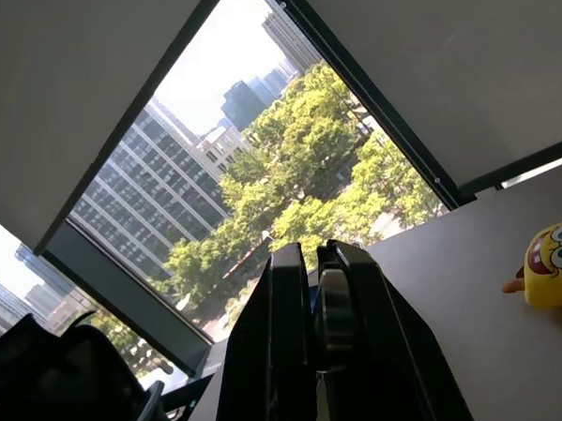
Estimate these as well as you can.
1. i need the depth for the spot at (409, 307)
The camera is separated from the spot at (409, 307) by 7.2 centimeters.
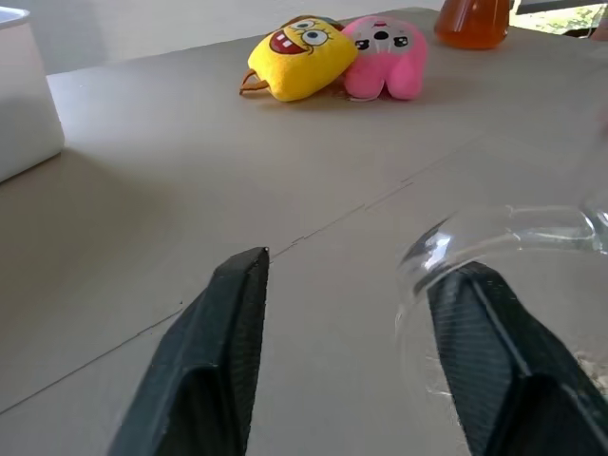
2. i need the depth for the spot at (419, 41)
The camera is separated from the spot at (419, 41) by 36.7 centimeters.
